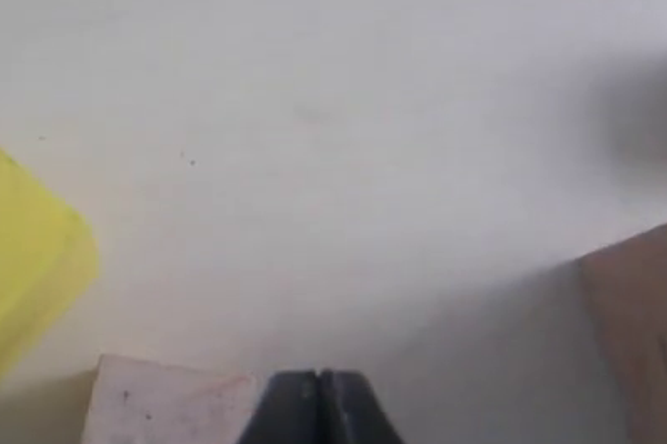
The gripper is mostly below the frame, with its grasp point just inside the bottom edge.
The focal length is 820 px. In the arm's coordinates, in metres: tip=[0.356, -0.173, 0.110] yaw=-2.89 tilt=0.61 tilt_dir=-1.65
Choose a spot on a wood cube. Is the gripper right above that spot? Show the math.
Wood cube: pixel (165, 426)
Spot straight below the gripper: (240, 417)
Error right in the picture ≈ -0.018 m
Error up in the picture ≈ -0.002 m
Picture right, in the arm's axes = (cos(yaw), sin(yaw)) = (cos(-2.89), sin(-2.89)) = (-0.969, -0.249)
Picture up, in the arm's axes = (-sin(yaw), cos(yaw)) = (0.249, -0.969)
Move = error right × picture right + error up × picture up = -0.018 × (-0.969, -0.249) + (-0.002) × (0.249, -0.969) = (0.017, 0.006) m
New position = tip + move = (0.356, -0.173) + (0.017, 0.006) = (0.373, -0.167) m
Length of the move = √(0.017² + 0.006²) = 0.018 m
Lined up (within 0.02 m)? 0.018 < 0.02, so yes
